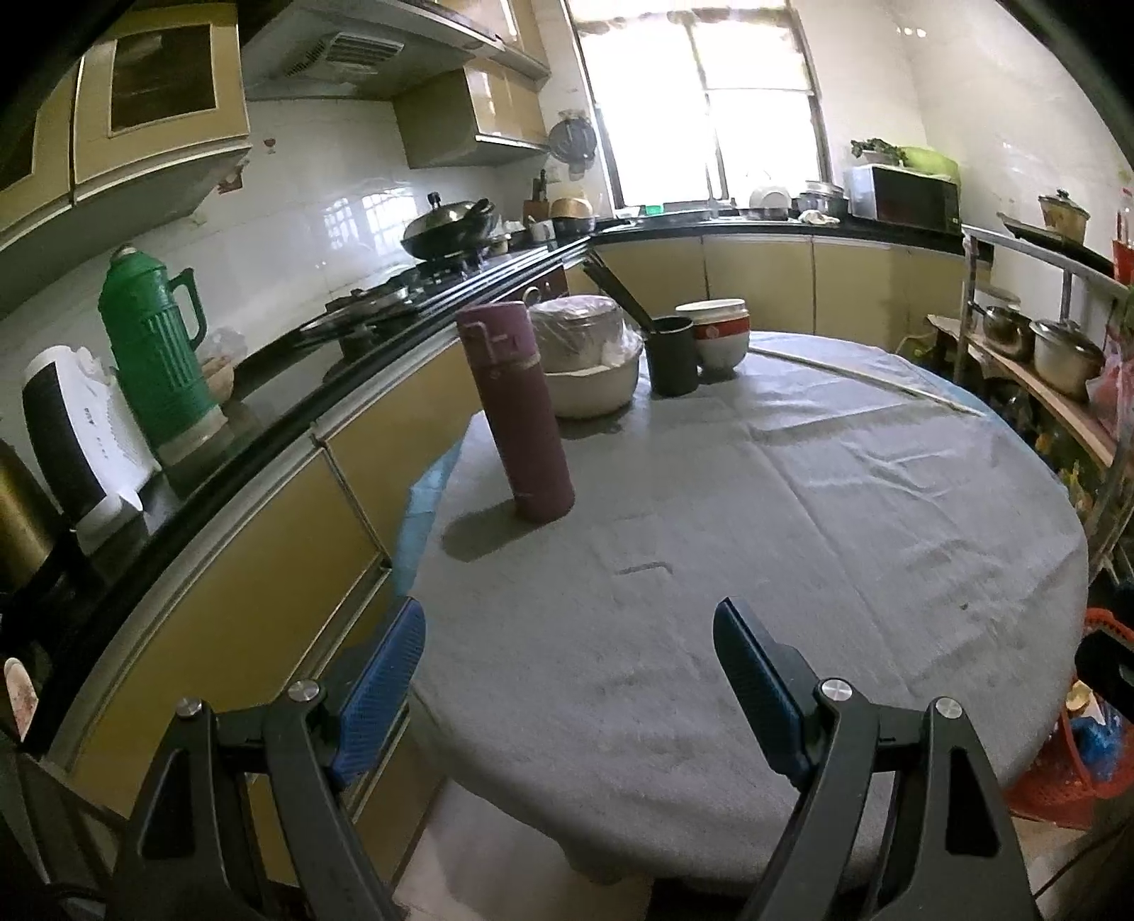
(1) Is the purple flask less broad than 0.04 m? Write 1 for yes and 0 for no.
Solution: 0
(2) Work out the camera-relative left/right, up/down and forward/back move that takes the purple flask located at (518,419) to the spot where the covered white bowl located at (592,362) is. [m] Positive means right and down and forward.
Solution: (+0.075, -0.096, +0.156)
